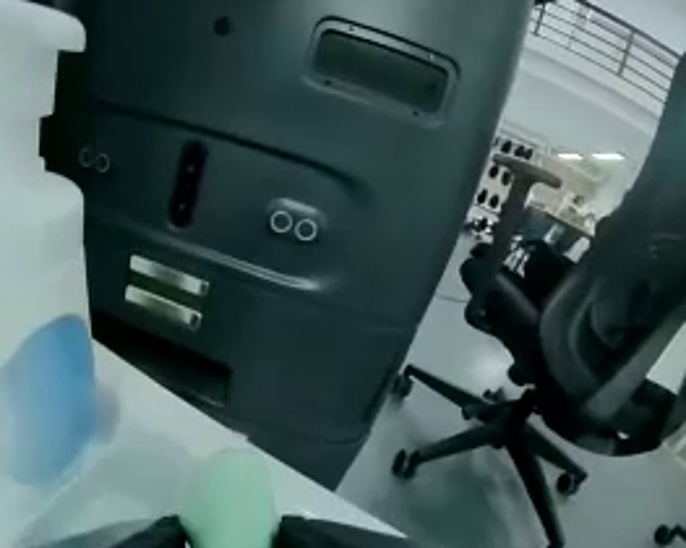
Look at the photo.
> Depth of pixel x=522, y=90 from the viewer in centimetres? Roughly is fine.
500 centimetres
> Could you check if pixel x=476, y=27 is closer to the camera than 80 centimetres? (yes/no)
yes
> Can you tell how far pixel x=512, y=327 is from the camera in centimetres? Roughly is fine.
81 centimetres
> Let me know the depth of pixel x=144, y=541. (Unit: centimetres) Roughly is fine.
8 centimetres
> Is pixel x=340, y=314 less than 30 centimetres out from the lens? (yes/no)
no
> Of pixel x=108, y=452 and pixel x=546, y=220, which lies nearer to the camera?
pixel x=108, y=452
